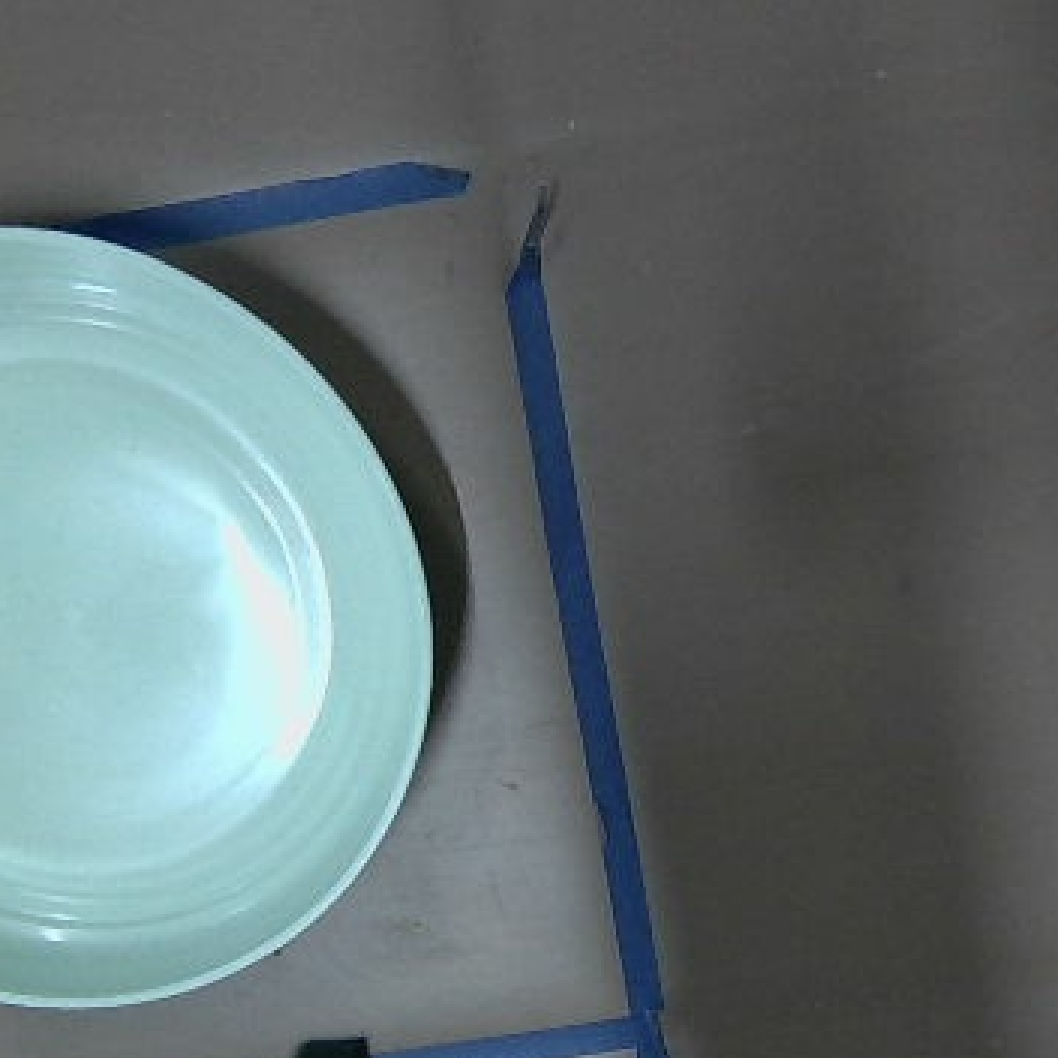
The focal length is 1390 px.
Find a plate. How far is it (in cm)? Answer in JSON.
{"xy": [61, 635], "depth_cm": 36.7}
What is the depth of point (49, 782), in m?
0.375
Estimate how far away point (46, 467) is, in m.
0.358
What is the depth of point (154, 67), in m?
0.340
